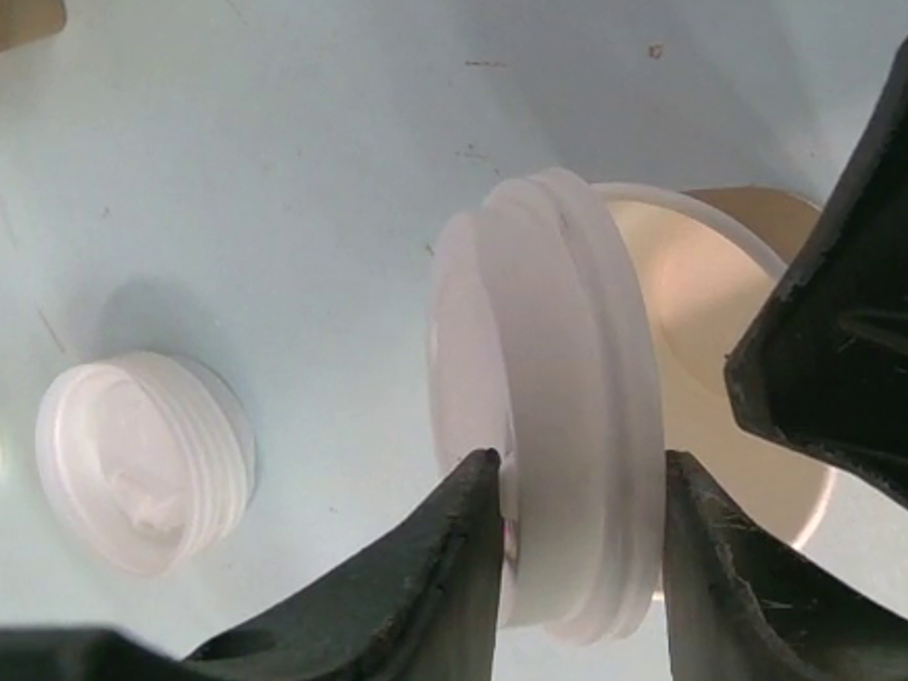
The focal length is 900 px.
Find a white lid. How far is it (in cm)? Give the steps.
Location: (146, 438)
Endpoints: (91, 364), (201, 548)
Apparent size = √((201 - 91)² + (548 - 364)²) = 214 px
Actual size ≈ 8.7 cm
Distance from the camera = focal length × actual size / apparent size = 900 × 8.7 / 214 = 36.6 cm
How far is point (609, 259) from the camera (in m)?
0.137
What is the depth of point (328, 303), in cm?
34.0
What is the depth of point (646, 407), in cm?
13.3
